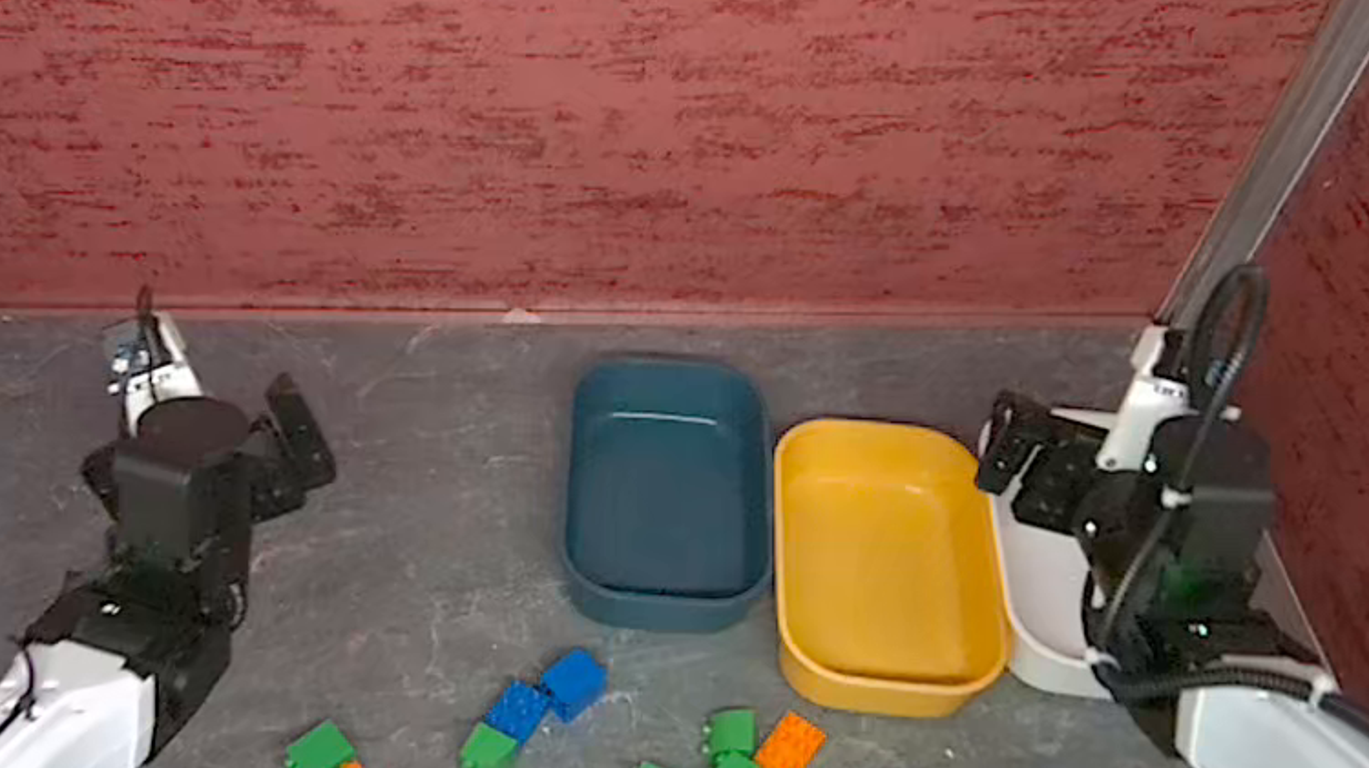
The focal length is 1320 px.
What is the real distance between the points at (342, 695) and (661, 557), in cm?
27.5
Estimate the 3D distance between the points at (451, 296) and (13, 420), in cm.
41.2
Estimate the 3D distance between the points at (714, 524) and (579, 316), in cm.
28.2
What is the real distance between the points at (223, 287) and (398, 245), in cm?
18.1
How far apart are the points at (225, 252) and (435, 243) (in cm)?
19.6
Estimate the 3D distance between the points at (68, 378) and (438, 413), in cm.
34.2
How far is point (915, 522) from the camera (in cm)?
108.9
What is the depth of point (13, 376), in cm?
120.4
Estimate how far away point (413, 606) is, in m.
1.04
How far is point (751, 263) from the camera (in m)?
1.22
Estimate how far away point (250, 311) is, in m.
1.28
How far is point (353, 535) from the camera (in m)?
1.09
